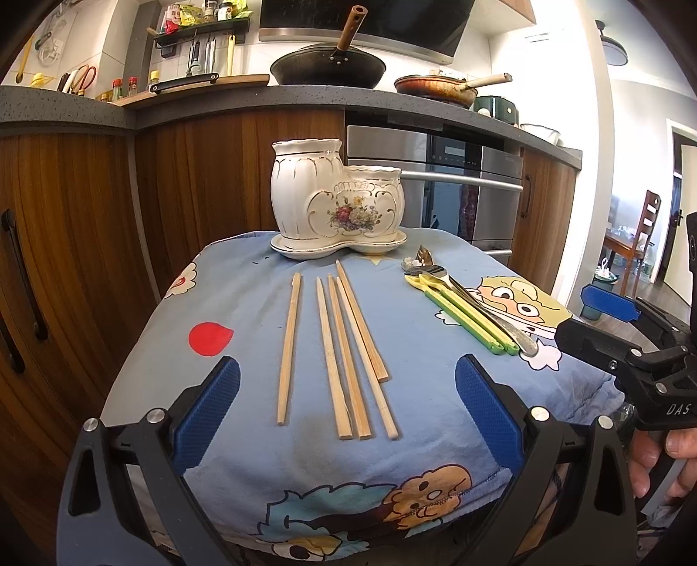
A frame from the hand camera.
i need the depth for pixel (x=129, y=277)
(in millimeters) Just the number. 410
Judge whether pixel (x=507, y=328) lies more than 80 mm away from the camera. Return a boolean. true
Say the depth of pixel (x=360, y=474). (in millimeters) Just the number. 109
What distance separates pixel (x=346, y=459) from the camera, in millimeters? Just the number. 115
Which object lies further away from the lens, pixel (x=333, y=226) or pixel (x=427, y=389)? pixel (x=333, y=226)
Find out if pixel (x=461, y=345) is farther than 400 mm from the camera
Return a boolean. false
